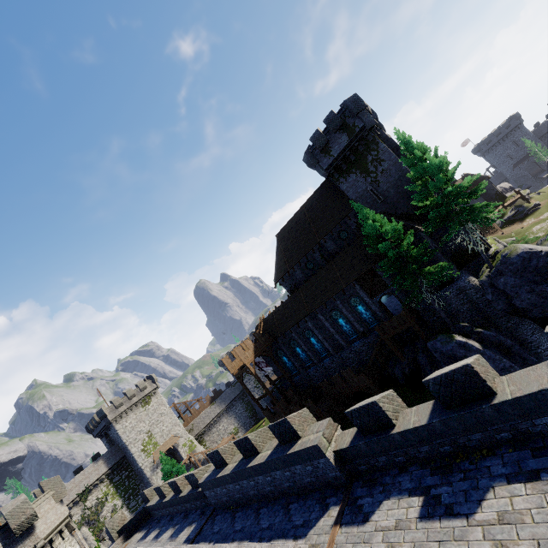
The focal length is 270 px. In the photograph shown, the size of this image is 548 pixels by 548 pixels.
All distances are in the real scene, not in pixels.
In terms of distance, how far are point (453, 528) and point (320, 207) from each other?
103ft

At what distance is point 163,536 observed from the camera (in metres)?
17.2

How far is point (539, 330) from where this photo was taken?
858 inches

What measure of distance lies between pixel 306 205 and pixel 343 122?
10789 mm

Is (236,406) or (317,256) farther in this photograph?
(236,406)

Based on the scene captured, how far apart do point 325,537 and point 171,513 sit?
1709 centimetres

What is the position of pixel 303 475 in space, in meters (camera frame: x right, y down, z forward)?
(1.14, 7.76, 10.54)

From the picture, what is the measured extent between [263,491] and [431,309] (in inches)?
859

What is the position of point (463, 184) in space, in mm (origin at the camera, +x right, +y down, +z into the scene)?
(14082, -6644, 20344)

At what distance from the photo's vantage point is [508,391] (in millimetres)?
6660

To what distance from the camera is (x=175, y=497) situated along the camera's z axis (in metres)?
18.4

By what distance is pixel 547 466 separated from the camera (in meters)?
5.75

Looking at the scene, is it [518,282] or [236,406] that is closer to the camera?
[518,282]

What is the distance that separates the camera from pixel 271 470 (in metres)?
11.5

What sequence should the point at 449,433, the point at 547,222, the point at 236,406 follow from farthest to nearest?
1. the point at 236,406
2. the point at 547,222
3. the point at 449,433

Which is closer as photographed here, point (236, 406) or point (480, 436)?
point (480, 436)

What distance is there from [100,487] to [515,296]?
208 ft

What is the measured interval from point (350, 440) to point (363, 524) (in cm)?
227

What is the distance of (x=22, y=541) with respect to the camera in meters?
19.6

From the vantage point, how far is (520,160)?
76125mm

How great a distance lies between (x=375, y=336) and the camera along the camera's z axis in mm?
29906

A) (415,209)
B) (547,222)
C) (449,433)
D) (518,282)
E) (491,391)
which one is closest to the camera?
(491,391)

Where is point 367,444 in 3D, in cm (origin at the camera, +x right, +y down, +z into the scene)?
(306, 557, 894)
